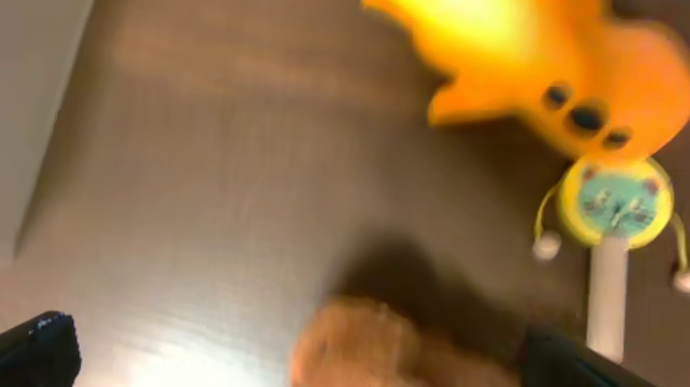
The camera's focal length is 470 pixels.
For a straight-on approach to the brown plush toy at (389,386), shift the end effector 0.035 m to the right and 0.070 m down.
Measured left/right from the fingertips, the yellow mouse-face toy at (497,2) sits 0.085 m to the right.
Along where the gripper points, the separation between its tips and the yellow mouse-face toy at (497,2) is 0.139 m.
Counting only the direction the gripper points, the brown plush toy at (389,386) is ahead of the jaw tips by 0.055 m.
